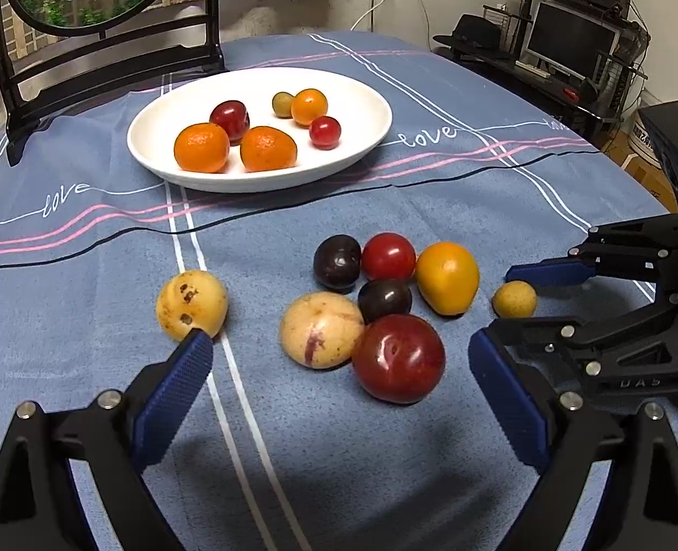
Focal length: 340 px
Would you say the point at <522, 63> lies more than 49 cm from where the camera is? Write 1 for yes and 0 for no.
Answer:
1
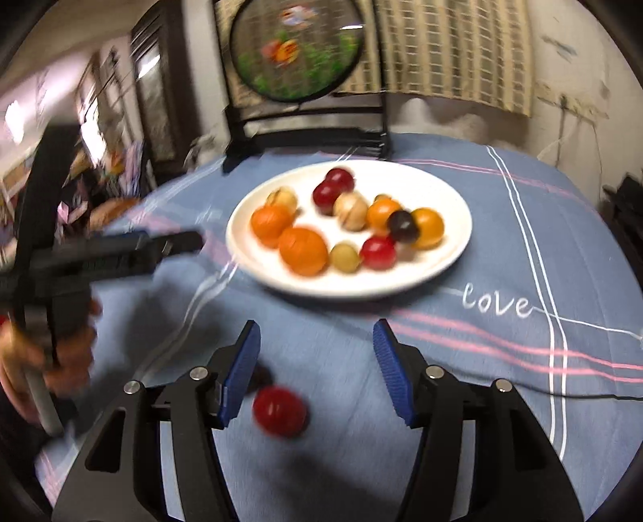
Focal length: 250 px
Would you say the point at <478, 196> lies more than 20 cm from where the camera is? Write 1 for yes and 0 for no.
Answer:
1
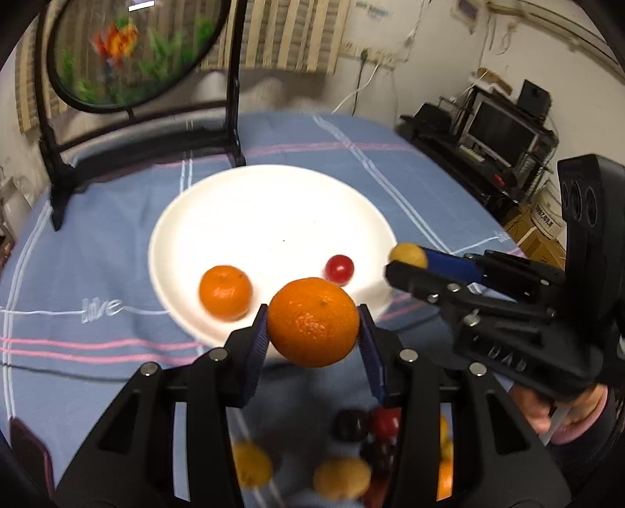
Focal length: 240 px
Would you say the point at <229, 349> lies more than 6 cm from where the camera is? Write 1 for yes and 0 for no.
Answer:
1
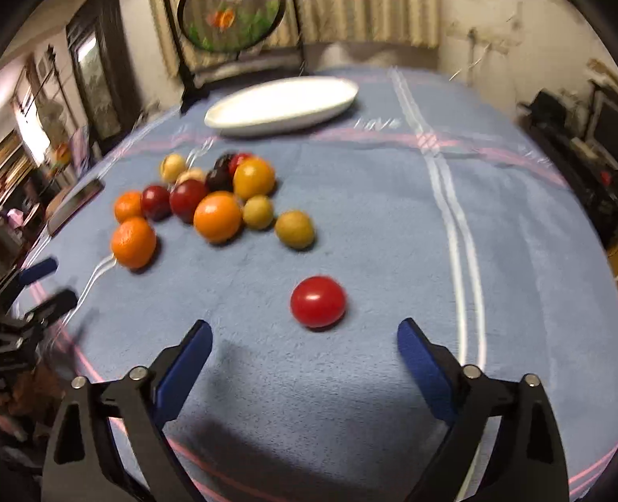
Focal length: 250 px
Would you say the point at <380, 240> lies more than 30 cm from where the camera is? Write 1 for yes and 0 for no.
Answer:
0
